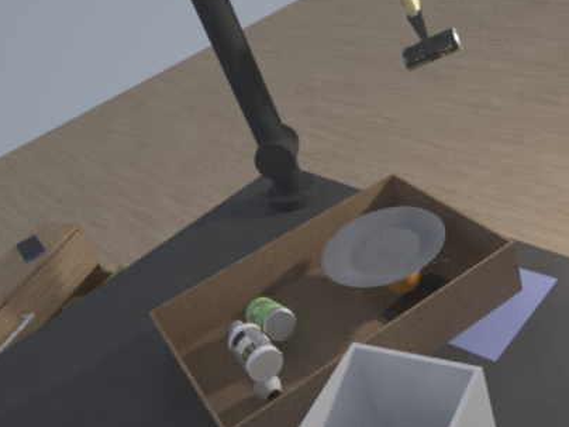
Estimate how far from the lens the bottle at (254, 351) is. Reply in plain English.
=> 4.0 ft or so.
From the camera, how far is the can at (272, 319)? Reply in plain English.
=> Estimated at 4.3 ft.
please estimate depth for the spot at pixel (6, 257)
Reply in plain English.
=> About 7.5 ft.
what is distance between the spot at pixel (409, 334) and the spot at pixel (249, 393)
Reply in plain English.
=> Roughly 1.1 ft.
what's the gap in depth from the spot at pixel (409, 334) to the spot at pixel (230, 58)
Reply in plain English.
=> Depth difference is 1.4 ft.
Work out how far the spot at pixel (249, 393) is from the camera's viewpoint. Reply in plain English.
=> That's 4.2 ft.
